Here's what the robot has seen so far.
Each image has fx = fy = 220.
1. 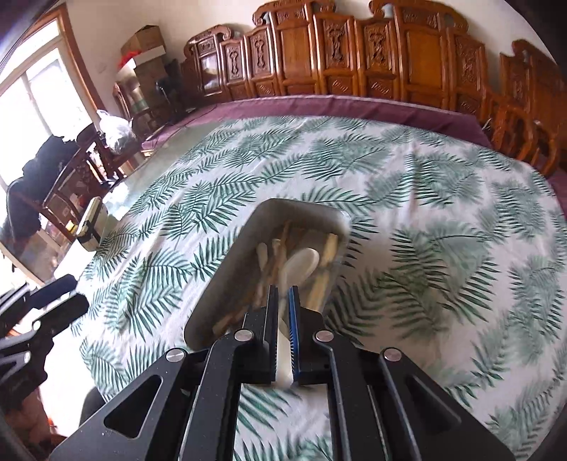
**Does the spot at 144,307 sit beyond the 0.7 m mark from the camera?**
No

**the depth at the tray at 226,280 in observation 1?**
0.246 m

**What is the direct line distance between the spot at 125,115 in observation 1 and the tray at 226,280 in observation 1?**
1.883 m

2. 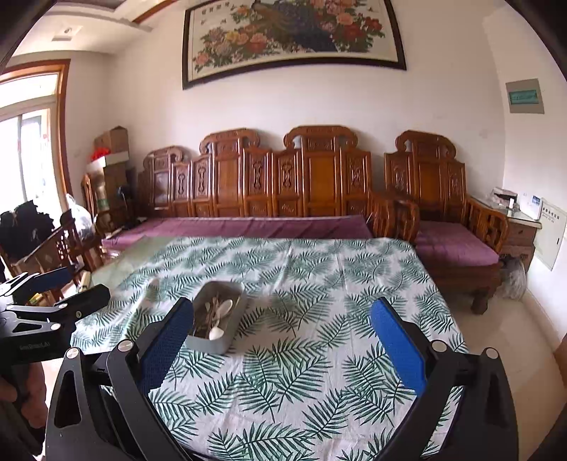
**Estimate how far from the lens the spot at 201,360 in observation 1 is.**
0.069 m

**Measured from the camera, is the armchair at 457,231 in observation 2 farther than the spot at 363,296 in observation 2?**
Yes

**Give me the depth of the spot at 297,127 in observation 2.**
1.392 m

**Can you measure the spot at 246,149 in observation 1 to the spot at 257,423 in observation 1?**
0.530 m

